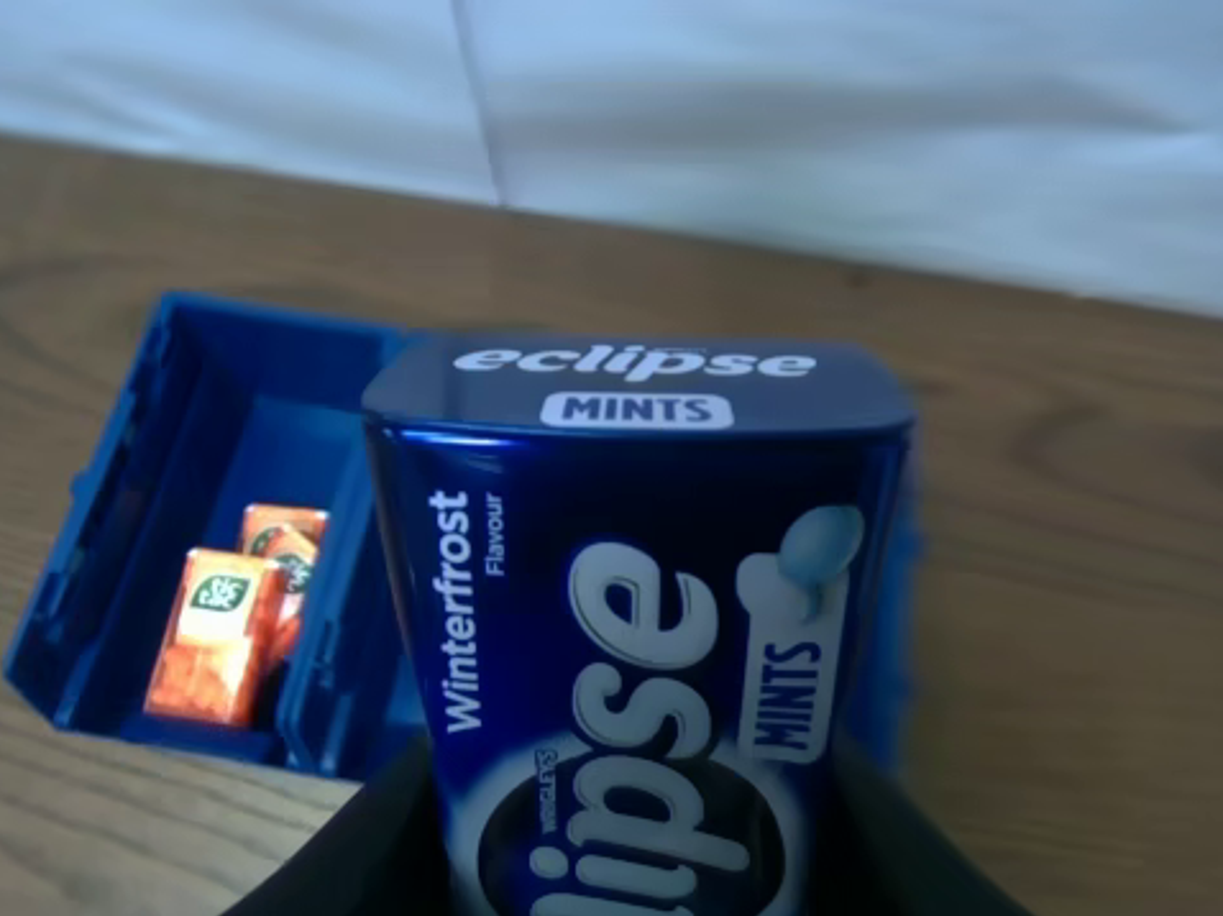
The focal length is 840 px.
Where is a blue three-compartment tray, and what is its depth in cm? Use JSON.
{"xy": [234, 423], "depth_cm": 38.0}
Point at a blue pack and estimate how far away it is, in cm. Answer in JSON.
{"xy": [638, 487], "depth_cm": 5.4}
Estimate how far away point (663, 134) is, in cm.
37.2
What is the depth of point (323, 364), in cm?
35.3
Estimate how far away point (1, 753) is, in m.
0.344
